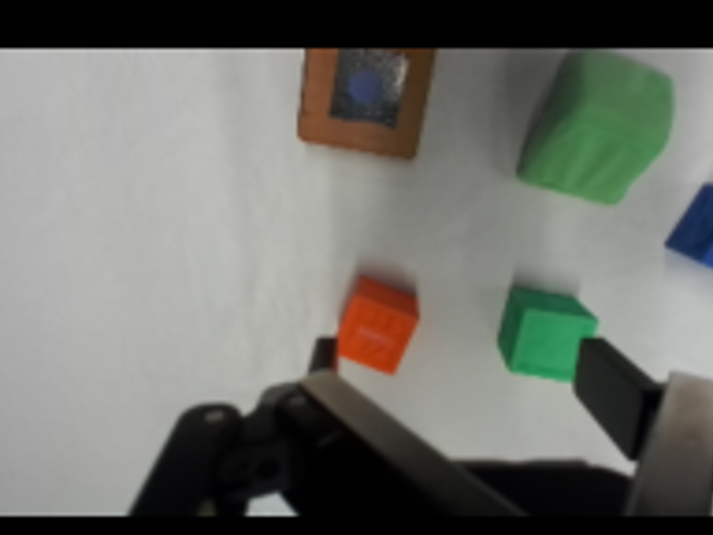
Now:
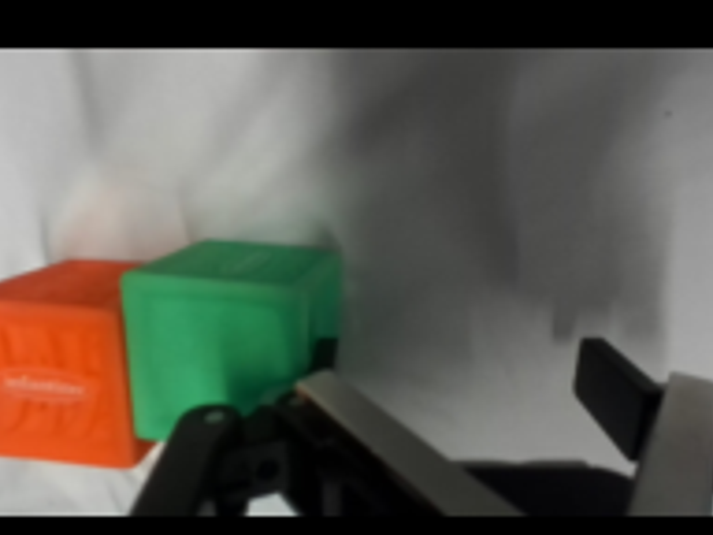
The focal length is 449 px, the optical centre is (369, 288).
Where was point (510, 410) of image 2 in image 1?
[486, 367]
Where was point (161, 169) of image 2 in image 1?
[355, 246]
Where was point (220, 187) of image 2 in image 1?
[378, 257]
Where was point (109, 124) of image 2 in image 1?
[337, 226]
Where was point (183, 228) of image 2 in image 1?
[358, 271]
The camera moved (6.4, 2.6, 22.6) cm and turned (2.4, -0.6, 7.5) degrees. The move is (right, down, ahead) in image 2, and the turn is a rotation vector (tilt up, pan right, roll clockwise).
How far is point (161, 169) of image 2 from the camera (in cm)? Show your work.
In image 1: (355, 246)
Lens distortion: small
With the camera's turn undone = (355, 246) rotated by (-2.4, 0.6, -7.5) degrees = (356, 267)
Parallax in x = 356 − 161 = 195 px
Pixels from centre = 356 − 369 = -13 px
Depth = (focal length × move right − pixels from centre × move ahead) ÷ parallax = (449 × 6.4 − (-13) × 22.6) ÷ 195 = (2873.6 − (-293.8)) ÷ 195 = 3167.4 ÷ 195 = 16.2 cm
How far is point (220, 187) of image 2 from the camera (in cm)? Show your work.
In image 1: (378, 257)
Lens distortion: small
With the camera's turn undone = (378, 257) rotated by (-2.4, 0.6, -7.5) degrees = (380, 275)
Parallax in x = 380 − 220 = 160 px
Pixels from centre = 380 − 369 = 11 px
Depth = (focal length × move right − pixels from centre × move ahead) ÷ parallax = (449 × 6.4 − 11 × 22.6) ÷ 160 = (2873.6 − 248.6) ÷ 160 = 2625 ÷ 160 = 16.4 cm
